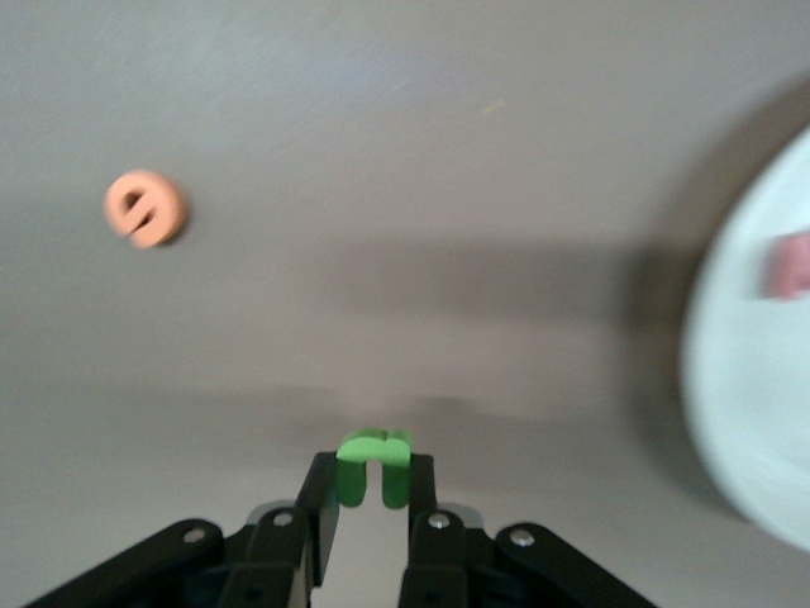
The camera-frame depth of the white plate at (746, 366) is 19.1cm.
